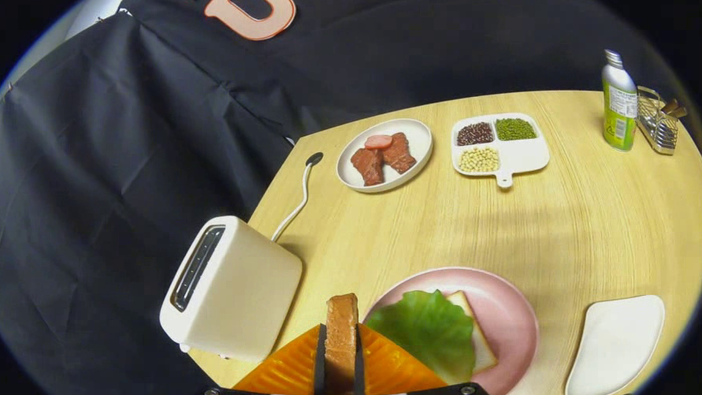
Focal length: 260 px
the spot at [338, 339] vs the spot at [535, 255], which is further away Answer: The spot at [535, 255]
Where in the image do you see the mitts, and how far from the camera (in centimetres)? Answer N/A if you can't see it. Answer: N/A
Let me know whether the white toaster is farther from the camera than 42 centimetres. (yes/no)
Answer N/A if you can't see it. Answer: No
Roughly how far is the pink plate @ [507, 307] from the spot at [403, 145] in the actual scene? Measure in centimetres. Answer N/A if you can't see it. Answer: 37.6 centimetres
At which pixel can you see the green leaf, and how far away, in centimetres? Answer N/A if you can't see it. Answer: [430, 329], 22.3 centimetres
